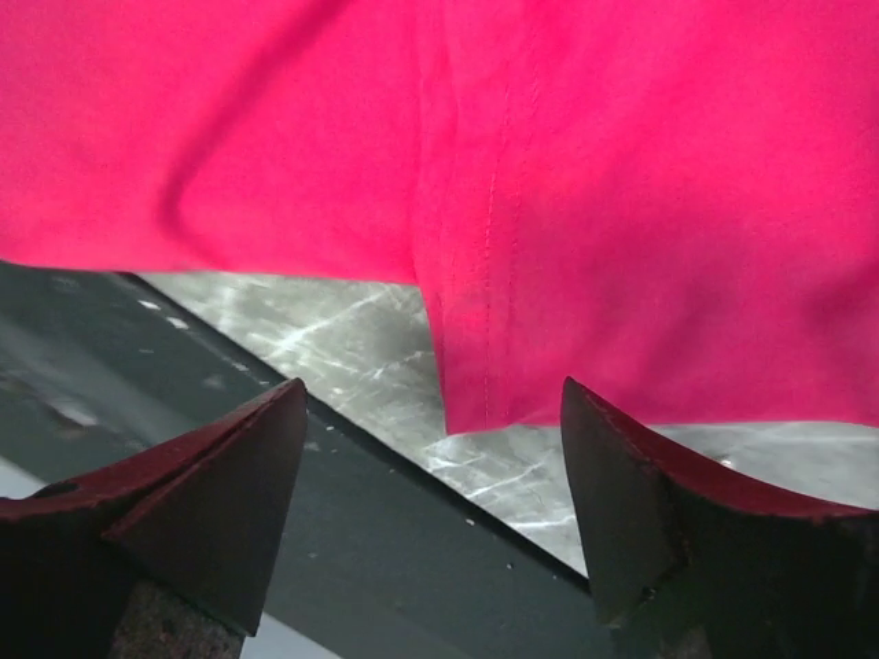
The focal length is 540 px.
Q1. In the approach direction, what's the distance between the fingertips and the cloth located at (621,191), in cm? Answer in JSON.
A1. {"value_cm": 3.7}

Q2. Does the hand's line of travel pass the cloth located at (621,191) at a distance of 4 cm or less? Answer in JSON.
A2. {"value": false}

